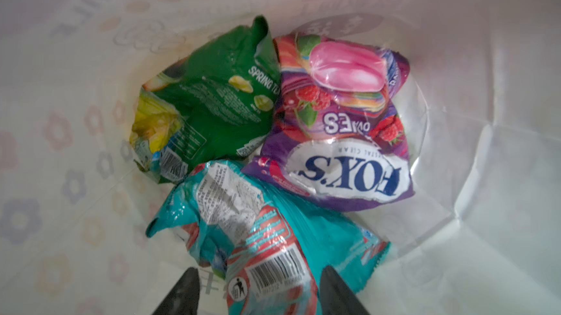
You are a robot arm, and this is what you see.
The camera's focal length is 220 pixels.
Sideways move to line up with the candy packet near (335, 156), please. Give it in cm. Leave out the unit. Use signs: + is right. 4.6
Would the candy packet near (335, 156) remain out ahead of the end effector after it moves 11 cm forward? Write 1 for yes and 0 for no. 0
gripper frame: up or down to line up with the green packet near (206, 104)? up
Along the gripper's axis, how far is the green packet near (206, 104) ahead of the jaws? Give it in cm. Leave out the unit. 8.5
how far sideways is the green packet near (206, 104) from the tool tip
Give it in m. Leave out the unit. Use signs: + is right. -0.038
